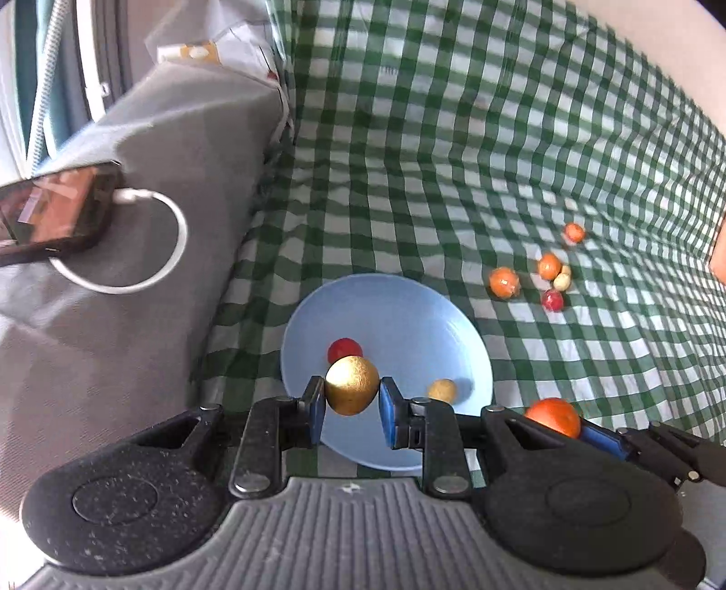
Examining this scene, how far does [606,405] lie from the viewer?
325mm

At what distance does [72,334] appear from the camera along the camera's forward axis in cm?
13.0

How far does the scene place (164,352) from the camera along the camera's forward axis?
0.189 m

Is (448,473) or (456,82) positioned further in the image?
(456,82)

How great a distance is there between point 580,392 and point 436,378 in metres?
0.201

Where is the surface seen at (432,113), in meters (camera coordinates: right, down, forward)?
(0.141, -0.336, 0.523)

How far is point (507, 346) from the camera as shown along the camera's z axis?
0.360 m

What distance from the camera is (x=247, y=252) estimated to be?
37.1 cm

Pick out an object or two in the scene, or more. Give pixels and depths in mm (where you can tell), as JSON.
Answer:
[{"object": "golden-yellow fruit", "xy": [352, 385], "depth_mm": 128}, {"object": "grey cushion", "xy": [159, 150], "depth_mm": 217}, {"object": "small red fruit", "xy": [345, 350]}, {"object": "small yellow fruit", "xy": [441, 390]}, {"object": "light blue plate", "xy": [409, 327], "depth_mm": 343}, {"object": "orange", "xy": [552, 415]}]

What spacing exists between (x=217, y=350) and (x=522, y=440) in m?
0.269

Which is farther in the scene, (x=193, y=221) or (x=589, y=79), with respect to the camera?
(x=589, y=79)

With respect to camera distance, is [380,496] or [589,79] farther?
[589,79]

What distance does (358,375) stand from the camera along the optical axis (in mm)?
130

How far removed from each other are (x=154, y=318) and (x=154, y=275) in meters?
0.028

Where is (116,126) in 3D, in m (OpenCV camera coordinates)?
(-0.208, -0.155, 0.214)

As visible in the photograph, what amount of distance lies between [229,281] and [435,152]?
0.439 metres

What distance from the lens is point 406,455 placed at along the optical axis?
0.847 feet

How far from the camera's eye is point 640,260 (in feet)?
1.823
